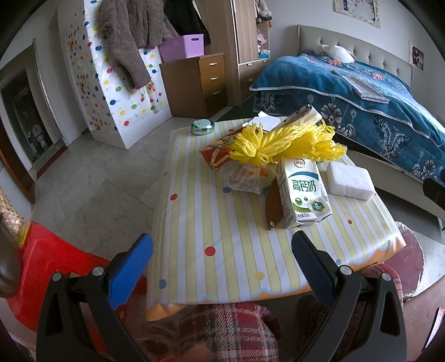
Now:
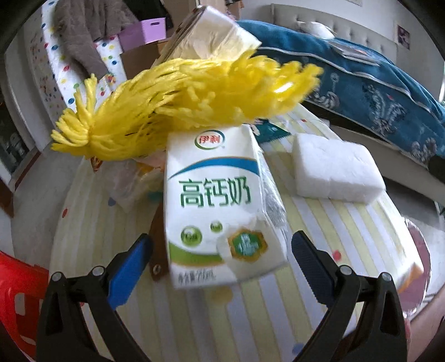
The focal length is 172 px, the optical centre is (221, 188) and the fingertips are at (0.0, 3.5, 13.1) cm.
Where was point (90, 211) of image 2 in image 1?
[207, 196]
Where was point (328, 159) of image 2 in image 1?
[345, 176]
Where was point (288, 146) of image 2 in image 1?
[324, 167]
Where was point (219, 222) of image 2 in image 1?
[306, 197]
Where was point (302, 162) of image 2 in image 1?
[333, 176]
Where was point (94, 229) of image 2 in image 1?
[216, 206]
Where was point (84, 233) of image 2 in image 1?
[206, 209]
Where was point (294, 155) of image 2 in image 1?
[327, 172]
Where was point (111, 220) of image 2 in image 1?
[230, 201]
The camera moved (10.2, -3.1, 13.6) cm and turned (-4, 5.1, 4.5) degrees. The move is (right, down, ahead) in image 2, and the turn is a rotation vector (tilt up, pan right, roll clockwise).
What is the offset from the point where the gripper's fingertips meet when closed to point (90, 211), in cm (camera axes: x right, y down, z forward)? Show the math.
Same point in image 1: (207, 196)
Lens distortion: too large to triangulate
Depth: about 15.6 cm
Right of the camera: about -15.4 cm
Down from the camera: about 2.8 cm
From the fingertips = (right, down, depth) - fingertips = (-15.4, 2.8, 15.6) - (0.0, 3.5, 13.1) = (-15.4, -0.7, 2.5) cm
Between the fingers? no
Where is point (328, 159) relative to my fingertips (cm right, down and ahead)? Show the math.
Same point in image 1: (345, 176)
Lens distortion: too large to triangulate
Depth: about 13.7 cm
Right of the camera: about 9.9 cm
Down from the camera: about -2.7 cm
From the fingertips = (right, down, depth) - fingertips = (9.9, -2.7, 13.7) - (0.0, 3.5, 13.1) = (9.9, -6.2, 0.6) cm
Between the fingers? no
